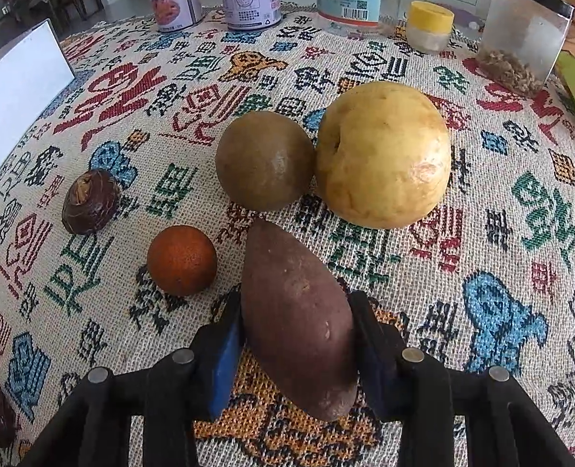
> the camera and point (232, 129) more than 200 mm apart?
no
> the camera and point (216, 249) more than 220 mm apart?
no
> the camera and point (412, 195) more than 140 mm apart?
no
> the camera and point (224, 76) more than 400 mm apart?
no
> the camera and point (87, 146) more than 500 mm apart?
no
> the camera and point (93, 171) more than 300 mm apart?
no
